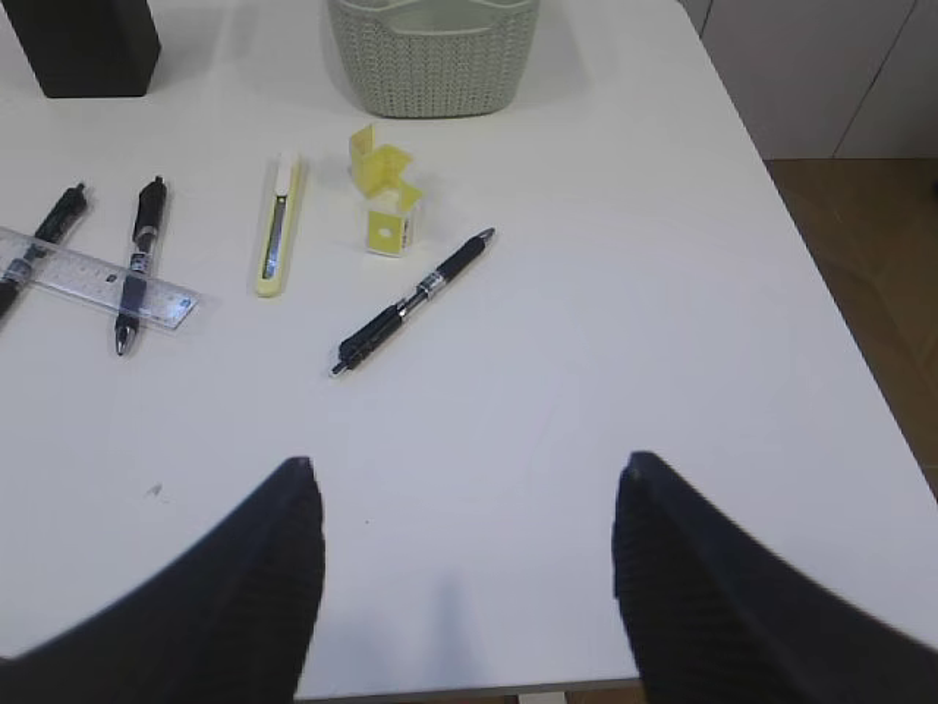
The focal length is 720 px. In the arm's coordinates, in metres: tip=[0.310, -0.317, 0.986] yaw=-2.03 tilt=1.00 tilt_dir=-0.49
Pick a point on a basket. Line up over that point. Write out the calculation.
Basket: pixel (418, 57)
Going straight down, the gripper lands at: (433, 667)
Error right in the picture ~ -0.013 m
Error up in the picture ~ 0.380 m
Picture right, in the arm's axes = (cos(yaw), sin(yaw)) = (cos(-2.03), sin(-2.03)) = (-0.443, -0.896)
Picture up, in the arm's axes = (-sin(yaw), cos(yaw)) = (0.896, -0.443)
Move = error right * picture right + error up * picture up = -0.013 * (-0.443, -0.896) + 0.380 * (0.896, -0.443) = (0.346, -0.157) m
New position = tip + move = (0.310, -0.317) + (0.346, -0.157) = (0.656, -0.474) m
Length of the move = sqrt(0.346**2 + (-0.157)**2) = 0.380 m
Lined up before moving (within 0.02 m)? 0.380 >= 0.02, so no
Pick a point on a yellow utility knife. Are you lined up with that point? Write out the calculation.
Yellow utility knife: pixel (285, 201)
Going straight down, the gripper lands at: (433, 667)
Error right in the picture ~ -0.099 m
Error up in the picture ~ 0.284 m
Picture right, in the arm's axes = (cos(yaw), sin(yaw)) = (cos(-2.03), sin(-2.03)) = (-0.443, -0.896)
Picture up, in the arm's axes = (-sin(yaw), cos(yaw)) = (0.896, -0.443)
Move = error right * picture right + error up * picture up = -0.099 * (-0.443, -0.896) + 0.284 * (0.896, -0.443) = (0.298, -0.037) m
New position = tip + move = (0.310, -0.317) + (0.298, -0.037) = (0.608, -0.354) m
Length of the move = sqrt(0.298**2 + (-0.037)**2) = 0.300 m
Lined up (within 0.02 m)? 0.300 >= 0.02, so no
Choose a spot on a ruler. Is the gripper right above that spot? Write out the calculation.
Ruler: pixel (90, 279)
Going straight down, the gripper lands at: (433, 667)
Error right in the picture ~ -0.200 m
Error up in the picture ~ 0.211 m
Picture right, in the arm's axes = (cos(yaw), sin(yaw)) = (cos(-2.03), sin(-2.03)) = (-0.443, -0.896)
Picture up, in the arm's axes = (-sin(yaw), cos(yaw)) = (0.896, -0.443)
Move = error right * picture right + error up * picture up = -0.200 * (-0.443, -0.896) + 0.211 * (0.896, -0.443) = (0.278, 0.086) m
New position = tip + move = (0.310, -0.317) + (0.278, 0.086) = (0.588, -0.231) m
Length of the move = sqrt(0.278**2 + 0.086**2) = 0.291 m
Lined up (within 0.02 m)? 0.291 >= 0.02, so no
